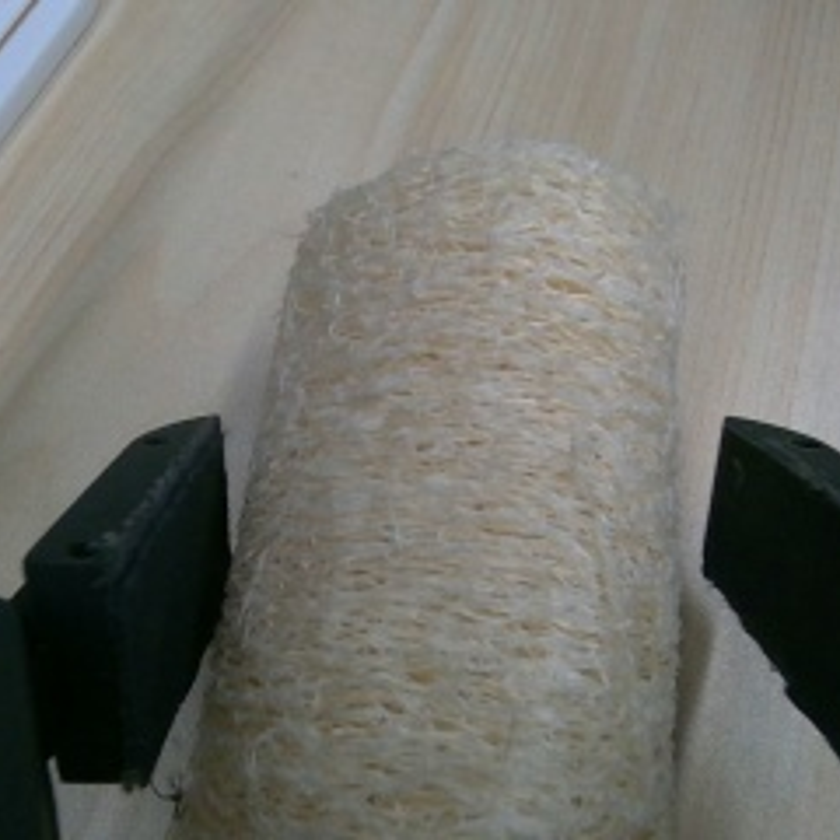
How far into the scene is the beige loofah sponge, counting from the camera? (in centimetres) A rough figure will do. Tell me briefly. About 6 centimetres from the camera.
